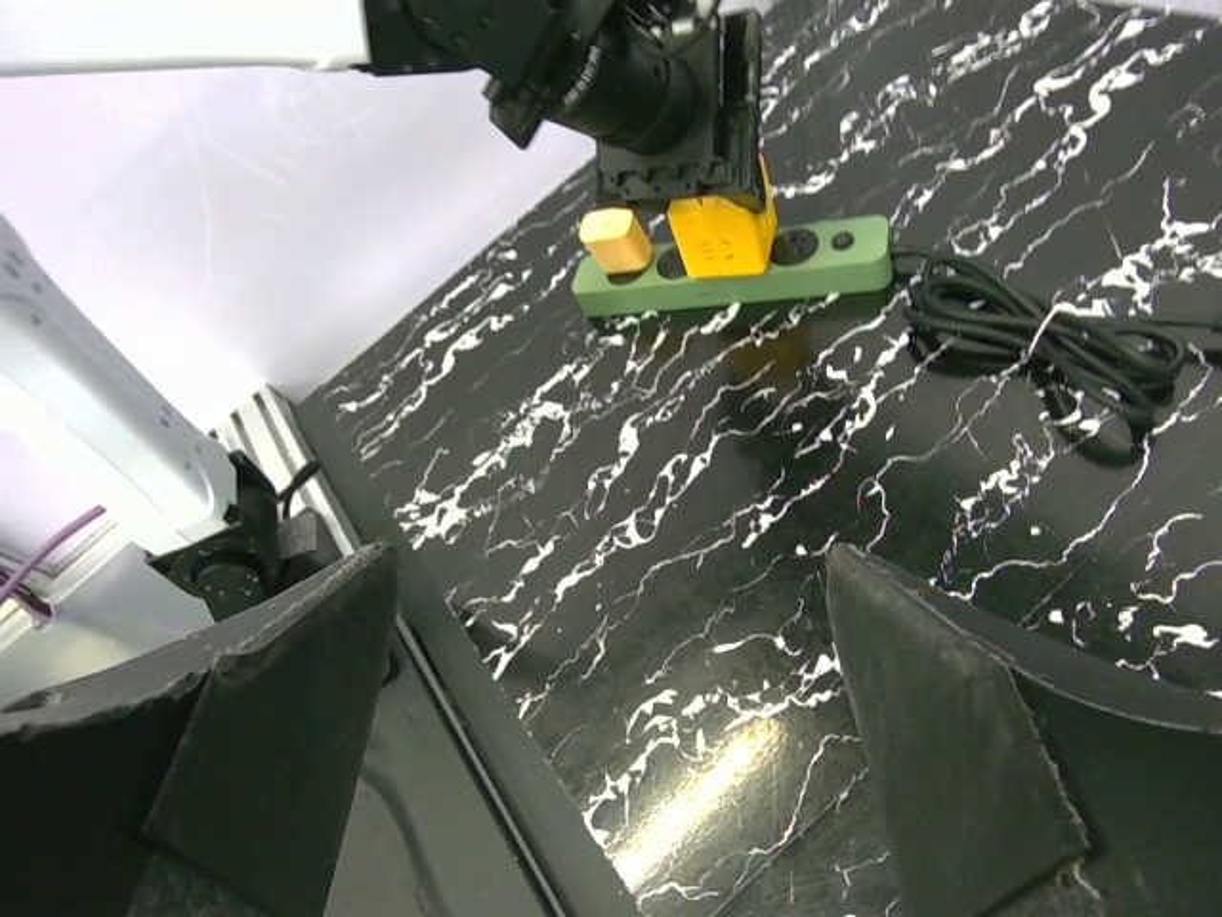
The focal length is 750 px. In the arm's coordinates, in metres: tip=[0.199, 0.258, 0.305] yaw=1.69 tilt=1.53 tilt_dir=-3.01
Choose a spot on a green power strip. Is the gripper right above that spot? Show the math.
Green power strip: at (837, 256)
Where the gripper would land: (843, 841)
Error right in the picture ≈ 0.069 m
Error up in the picture ≈ 0.359 m
Picture right, in the arm's axes = (cos(yaw), sin(yaw)) = (cos(1.69), sin(1.69)) = (-0.119, 0.993)
Picture up, in the arm's axes = (-sin(yaw), cos(yaw)) = (-0.993, -0.119)
Move = error right · picture right + error up · picture up = 0.069 · (-0.119, 0.993) + 0.359 · (-0.993, -0.119) = (-0.365, 0.026) m
Target = tip + move = (0.199, 0.258) + (-0.365, 0.026) = (-0.166, 0.284) m
Length of the move = √((-0.365)² + 0.026²) = 0.366 m
Lined up (within 0.02 m)? 0.366 ≥ 0.02, so no
